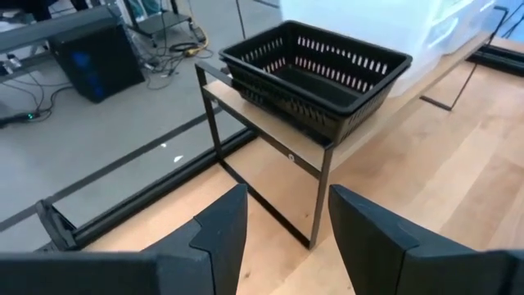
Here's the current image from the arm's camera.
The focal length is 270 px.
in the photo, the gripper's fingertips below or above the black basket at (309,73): below
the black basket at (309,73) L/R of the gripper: right
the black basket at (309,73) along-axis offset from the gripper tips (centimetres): 23.9
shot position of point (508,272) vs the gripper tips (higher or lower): lower
